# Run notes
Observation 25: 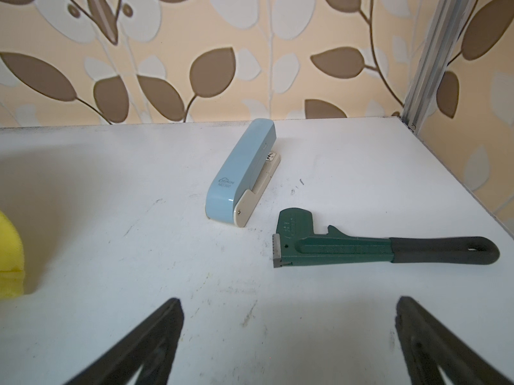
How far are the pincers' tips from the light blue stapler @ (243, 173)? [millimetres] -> roughly 166 millimetres
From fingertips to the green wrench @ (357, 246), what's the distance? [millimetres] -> roughly 138 millimetres
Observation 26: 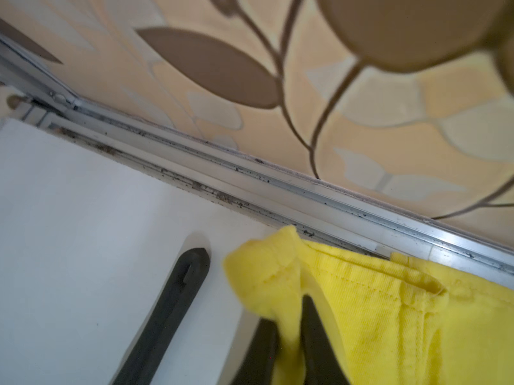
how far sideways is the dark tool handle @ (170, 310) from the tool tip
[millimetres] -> left by 90 millimetres
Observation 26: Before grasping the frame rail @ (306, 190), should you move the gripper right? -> yes
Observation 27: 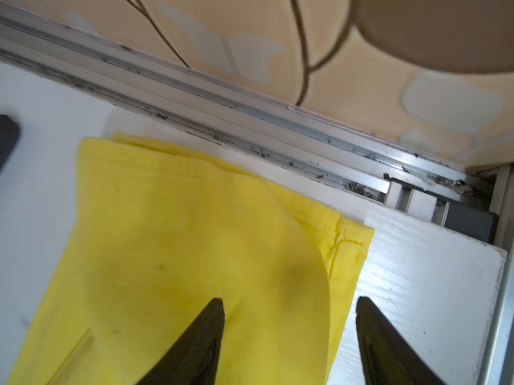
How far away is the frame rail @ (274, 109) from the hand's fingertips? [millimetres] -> roughly 182 millimetres
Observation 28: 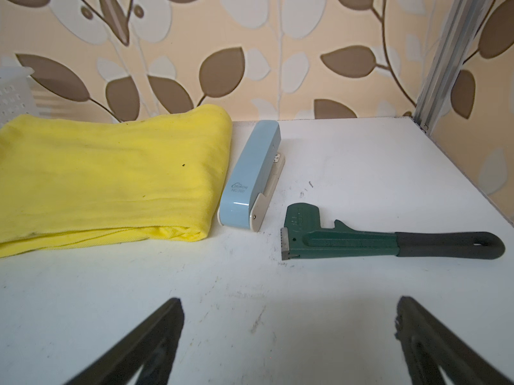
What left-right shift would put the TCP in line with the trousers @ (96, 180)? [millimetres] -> left by 253 millimetres
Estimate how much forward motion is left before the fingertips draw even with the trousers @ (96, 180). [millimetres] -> roughly 200 millimetres
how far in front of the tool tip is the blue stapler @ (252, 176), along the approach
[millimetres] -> roughly 155 millimetres
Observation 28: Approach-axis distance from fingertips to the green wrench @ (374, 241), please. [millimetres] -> roughly 109 millimetres
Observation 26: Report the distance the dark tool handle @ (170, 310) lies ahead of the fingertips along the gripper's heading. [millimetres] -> roughly 47 millimetres
